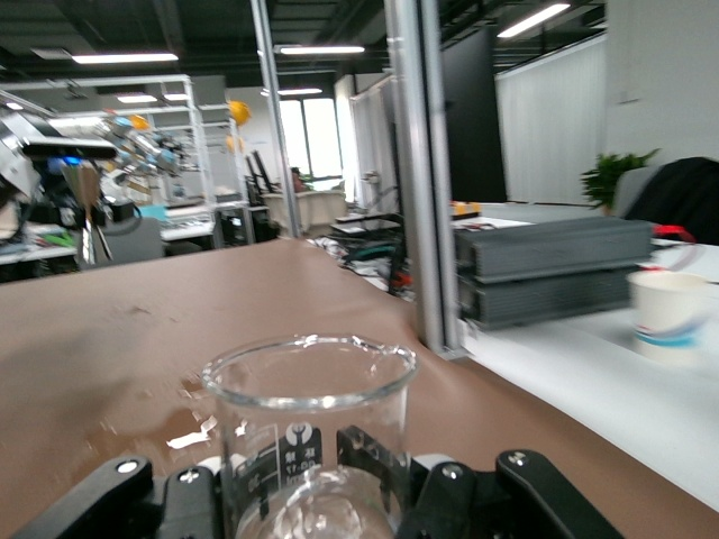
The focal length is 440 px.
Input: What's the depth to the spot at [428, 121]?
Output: 0.454 m
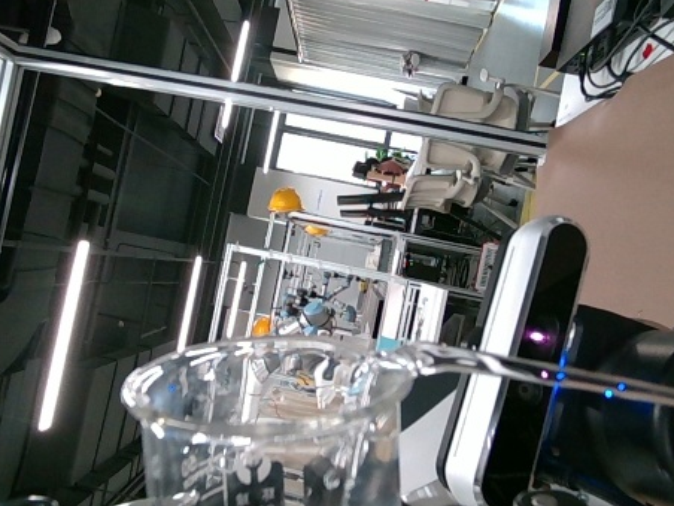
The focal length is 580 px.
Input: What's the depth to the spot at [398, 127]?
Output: 1.184 m
